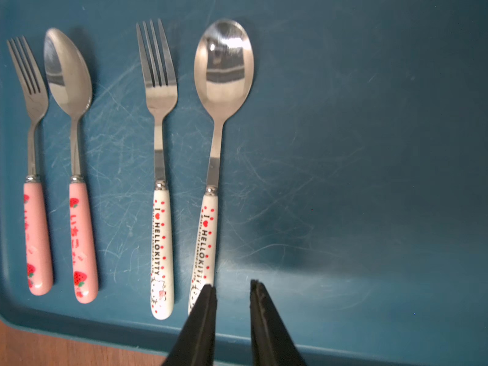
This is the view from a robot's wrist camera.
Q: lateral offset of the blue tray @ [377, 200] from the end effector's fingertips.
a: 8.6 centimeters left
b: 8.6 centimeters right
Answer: b
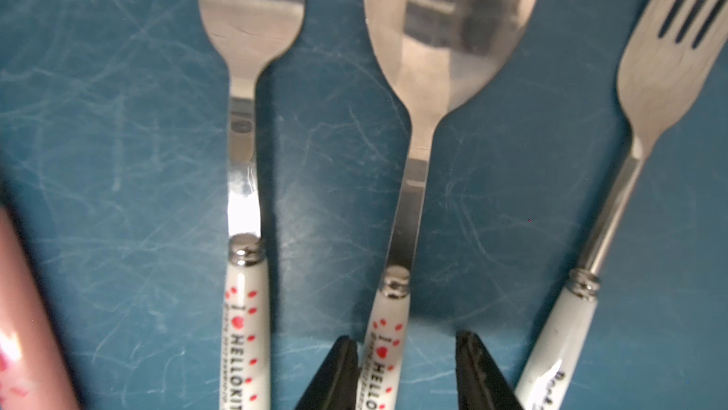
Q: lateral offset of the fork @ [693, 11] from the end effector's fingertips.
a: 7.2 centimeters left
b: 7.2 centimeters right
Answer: b
